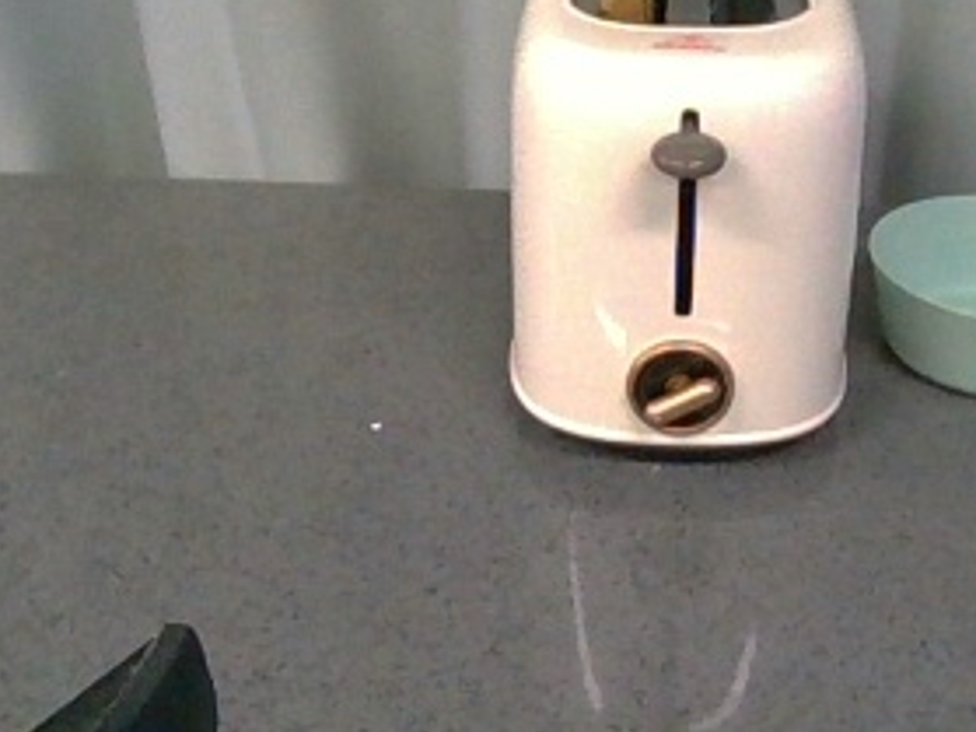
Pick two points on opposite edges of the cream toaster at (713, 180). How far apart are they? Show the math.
Actual size ≈ 12.2 cm
Edges: (512, 180), (858, 180)
Apparent size = 858 - 512 = 346 px
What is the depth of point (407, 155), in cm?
77.8
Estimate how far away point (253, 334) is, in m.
0.637
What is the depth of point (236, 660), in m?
0.452
